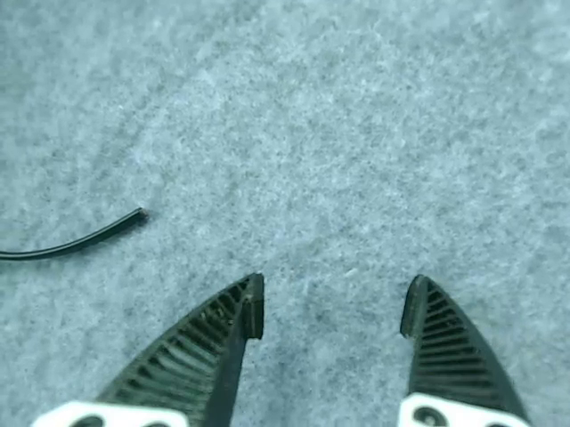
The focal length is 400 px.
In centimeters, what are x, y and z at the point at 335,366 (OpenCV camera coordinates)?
(1.3, 4.9, 13.0)

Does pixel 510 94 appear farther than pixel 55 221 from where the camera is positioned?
No

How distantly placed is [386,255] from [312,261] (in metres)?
0.024

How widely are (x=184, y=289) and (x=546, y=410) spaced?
118mm

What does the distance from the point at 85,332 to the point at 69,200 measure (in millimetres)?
49

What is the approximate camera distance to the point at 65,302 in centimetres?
14.9

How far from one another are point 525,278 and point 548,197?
0.082ft

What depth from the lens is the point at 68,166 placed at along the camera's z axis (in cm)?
15.4

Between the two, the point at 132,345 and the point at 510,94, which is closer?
the point at 510,94

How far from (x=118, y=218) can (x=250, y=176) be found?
5.2cm

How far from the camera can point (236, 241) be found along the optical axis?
137 millimetres

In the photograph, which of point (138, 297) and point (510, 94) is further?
point (138, 297)

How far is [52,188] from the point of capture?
15.5cm

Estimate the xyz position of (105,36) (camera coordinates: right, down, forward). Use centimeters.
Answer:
(-7.2, -6.8, 15.4)

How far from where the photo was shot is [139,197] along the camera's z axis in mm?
146

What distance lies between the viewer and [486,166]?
4.82 inches

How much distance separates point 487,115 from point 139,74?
12.2 cm

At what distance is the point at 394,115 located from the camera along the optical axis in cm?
13.0

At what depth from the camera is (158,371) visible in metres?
0.085

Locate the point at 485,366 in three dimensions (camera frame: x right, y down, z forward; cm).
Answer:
(4.1, 3.3, 8.7)

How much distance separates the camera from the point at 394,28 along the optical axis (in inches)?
5.18
